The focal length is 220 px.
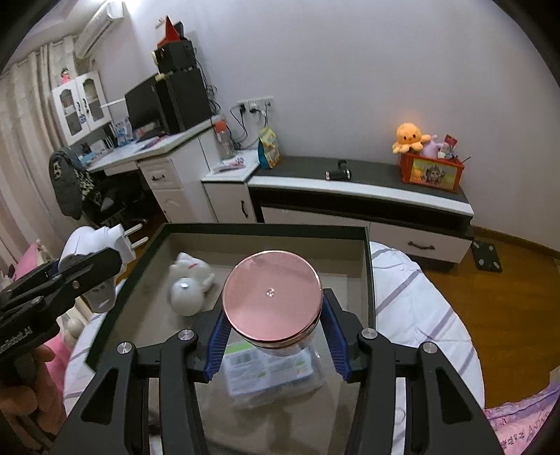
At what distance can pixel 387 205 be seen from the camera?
88.0 centimetres

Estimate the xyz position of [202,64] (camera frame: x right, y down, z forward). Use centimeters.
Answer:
(-47.4, -112.7, 98.8)

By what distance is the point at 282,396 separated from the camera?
0.449 ft

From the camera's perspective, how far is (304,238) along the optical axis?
0.825ft

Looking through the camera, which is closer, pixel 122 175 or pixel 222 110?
pixel 222 110

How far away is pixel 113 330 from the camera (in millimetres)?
190

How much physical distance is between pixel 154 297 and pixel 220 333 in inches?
9.16

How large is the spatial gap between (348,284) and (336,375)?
10.6 cm

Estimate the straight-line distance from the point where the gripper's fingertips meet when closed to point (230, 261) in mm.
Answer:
171

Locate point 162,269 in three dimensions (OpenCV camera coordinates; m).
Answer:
(-0.167, 0.044, 0.286)

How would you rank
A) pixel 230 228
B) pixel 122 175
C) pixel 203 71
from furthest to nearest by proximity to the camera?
pixel 122 175
pixel 203 71
pixel 230 228

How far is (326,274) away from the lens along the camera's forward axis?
0.251m

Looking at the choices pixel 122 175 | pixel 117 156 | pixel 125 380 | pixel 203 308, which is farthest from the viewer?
pixel 122 175

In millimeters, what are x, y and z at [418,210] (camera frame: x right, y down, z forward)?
(655, -134, 832)

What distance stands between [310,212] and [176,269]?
905 mm

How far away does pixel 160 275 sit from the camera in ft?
0.919

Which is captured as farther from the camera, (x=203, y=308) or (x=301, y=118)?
(x=301, y=118)

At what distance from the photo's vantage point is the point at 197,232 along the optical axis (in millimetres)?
287

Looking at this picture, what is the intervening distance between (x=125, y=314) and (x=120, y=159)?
1.316 m

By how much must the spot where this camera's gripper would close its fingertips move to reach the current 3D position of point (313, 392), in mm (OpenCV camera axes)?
(33, 101, 28)

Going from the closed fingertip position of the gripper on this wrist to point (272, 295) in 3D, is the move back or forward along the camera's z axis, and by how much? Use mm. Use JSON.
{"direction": "back", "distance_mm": 36}

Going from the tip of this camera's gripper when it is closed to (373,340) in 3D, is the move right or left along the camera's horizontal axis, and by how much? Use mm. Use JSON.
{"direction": "right", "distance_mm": 37}

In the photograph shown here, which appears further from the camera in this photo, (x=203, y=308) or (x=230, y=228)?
(x=230, y=228)

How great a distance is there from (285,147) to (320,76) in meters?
0.508

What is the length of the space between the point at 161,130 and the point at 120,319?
1.469m

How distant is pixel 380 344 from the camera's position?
67 mm

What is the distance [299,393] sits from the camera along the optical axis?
15.7cm
